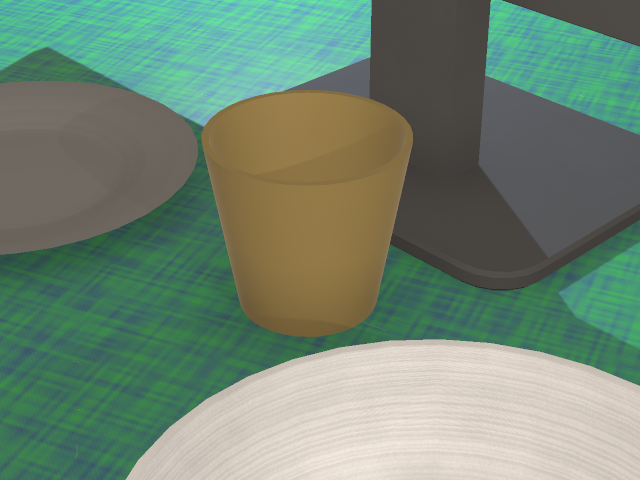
- Can you tell if the cup seen at (307, 229) is more than 30 centimeters away from the camera?
(A) Yes (B) No
- (A)
- How much farther away does pixel (274, 255) sit than pixel (517, 395)?
(A) 10 centimeters (B) 5 centimeters (C) 2 centimeters (D) 20 centimeters
- (A)
- When you look at this photo, can you tell me which of the two, pixel (549, 312) or pixel (421, 456), is positioned farther away from the camera that took it?
(A) pixel (549, 312) (B) pixel (421, 456)
- (A)
- Estimate how far from the lens pixel (51, 97) is.
(A) 145 centimeters (B) 71 centimeters (C) 35 centimeters
- (B)
- What depth would a depth sensor at the camera report for pixel (310, 132)?
(A) 230 centimeters (B) 114 centimeters (C) 56 centimeters
- (C)
- Depth estimate for pixel (494, 255), please.
(A) 57 centimeters (B) 120 centimeters
- (A)
- What's the 3D distance the cup seen at (307, 229) to pixel (421, 456)?
(A) 18 centimeters (B) 12 centimeters (C) 45 centimeters (D) 28 centimeters
- (B)
